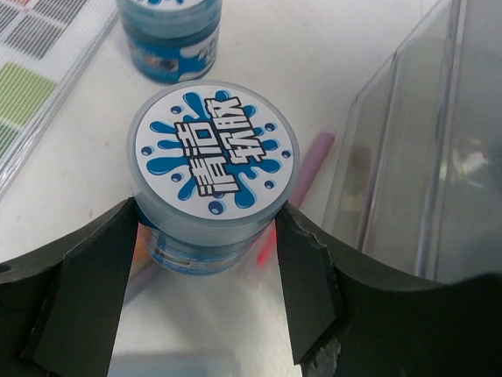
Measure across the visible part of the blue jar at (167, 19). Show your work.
Actual span ≈ 5.8 cm
Opposite edges: (121, 19), (219, 19)
Apparent span = 219 - 121 = 98 px
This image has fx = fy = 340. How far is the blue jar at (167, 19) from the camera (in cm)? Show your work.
Depth = focal length * actual span / apparent span = 340 * 5.8 / 98 = 20.1 cm
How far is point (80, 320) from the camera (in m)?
0.088
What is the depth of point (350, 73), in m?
0.263
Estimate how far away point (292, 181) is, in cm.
12.0
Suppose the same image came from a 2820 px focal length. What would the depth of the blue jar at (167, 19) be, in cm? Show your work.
Depth = focal length * actual span / apparent span = 2820 * 5.8 / 98 = 166.9 cm
